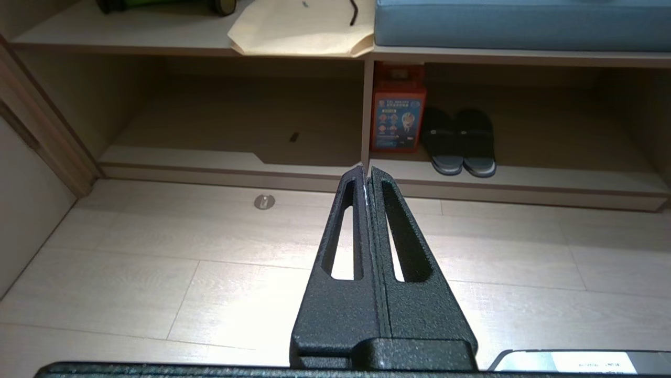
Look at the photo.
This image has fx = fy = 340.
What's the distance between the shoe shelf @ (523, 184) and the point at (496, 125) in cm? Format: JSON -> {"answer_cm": 24.6}
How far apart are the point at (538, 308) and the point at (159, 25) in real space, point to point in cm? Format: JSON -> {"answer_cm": 107.2}
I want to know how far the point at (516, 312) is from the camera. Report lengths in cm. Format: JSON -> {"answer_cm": 75.2}
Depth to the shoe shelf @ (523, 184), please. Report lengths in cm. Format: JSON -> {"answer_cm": 90.6}
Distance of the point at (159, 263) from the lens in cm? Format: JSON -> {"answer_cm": 84.5}
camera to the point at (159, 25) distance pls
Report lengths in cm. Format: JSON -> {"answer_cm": 77.7}
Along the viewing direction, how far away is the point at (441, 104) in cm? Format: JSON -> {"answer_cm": 114.0}
